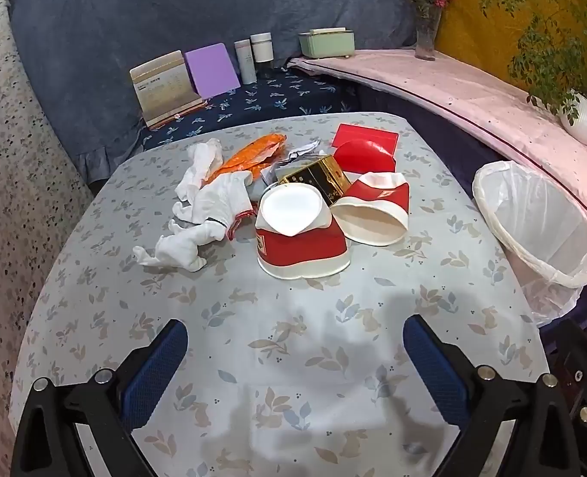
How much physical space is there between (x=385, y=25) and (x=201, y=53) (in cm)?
85.2

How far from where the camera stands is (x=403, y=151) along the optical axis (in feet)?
1.27

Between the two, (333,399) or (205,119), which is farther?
(205,119)

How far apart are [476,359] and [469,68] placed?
1202mm

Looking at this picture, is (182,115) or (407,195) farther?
(182,115)

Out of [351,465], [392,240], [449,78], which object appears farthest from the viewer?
[449,78]

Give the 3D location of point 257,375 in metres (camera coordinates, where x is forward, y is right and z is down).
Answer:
(0.195, -0.029, 0.112)

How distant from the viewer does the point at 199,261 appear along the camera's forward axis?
27.3 centimetres

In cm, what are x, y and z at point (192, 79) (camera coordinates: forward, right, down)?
(81.7, -38.1, -60.2)

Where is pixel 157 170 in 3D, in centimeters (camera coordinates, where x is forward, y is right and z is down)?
(46.7, -27.2, -13.6)

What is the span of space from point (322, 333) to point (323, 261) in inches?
2.63

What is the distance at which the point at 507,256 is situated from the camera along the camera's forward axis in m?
0.23

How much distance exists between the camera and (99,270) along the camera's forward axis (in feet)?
0.98

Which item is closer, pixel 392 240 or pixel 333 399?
pixel 333 399

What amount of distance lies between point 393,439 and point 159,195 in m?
0.45

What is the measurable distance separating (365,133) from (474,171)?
0.46 metres

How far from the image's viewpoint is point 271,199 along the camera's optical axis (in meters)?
0.21

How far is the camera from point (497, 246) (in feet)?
0.77

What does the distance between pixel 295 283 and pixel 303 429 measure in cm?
13.6

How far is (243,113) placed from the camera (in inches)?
26.81

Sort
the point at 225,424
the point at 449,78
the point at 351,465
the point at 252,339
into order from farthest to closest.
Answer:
the point at 449,78
the point at 252,339
the point at 225,424
the point at 351,465

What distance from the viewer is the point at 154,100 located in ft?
2.56

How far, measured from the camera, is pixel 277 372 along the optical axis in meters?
0.20
